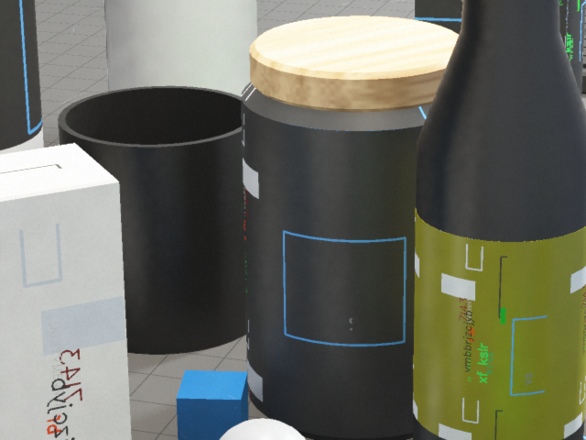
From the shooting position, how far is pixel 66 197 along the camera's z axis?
0.523 metres

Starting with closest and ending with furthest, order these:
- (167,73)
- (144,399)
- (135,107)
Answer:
(144,399)
(135,107)
(167,73)

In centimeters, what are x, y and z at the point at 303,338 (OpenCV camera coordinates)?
(0.4, 4.5, 70.4)

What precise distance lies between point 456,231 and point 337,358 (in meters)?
0.110

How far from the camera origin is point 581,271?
24.44 inches

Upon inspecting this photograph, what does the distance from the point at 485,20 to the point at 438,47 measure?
10.1cm

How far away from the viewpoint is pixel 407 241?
68.7 centimetres

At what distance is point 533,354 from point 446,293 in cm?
3.5

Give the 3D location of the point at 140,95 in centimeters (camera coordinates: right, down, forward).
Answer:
(-6.9, -5.6, 84.3)

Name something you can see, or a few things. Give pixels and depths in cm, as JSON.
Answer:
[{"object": "block", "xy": [211, 403], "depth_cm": 70.5}]

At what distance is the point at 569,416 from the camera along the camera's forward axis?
637mm

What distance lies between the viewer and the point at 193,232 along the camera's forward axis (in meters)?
0.783

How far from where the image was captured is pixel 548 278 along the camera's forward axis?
2.006 ft

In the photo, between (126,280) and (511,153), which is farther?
(126,280)

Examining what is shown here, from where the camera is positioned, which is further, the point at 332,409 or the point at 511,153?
the point at 332,409

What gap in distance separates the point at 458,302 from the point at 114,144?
207 millimetres

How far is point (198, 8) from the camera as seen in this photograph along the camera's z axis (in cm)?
90.6

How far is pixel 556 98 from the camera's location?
1.968 ft
